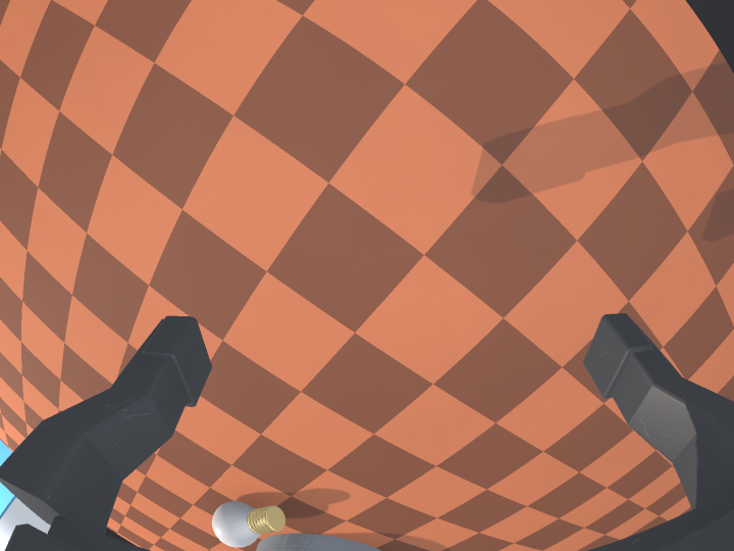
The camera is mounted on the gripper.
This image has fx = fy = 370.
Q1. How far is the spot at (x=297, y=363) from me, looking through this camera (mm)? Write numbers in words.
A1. one hundred fifty millimetres

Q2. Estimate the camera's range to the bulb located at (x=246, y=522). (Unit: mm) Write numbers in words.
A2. one hundred seventy-eight millimetres

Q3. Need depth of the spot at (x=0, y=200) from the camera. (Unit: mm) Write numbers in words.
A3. one hundred thirty millimetres

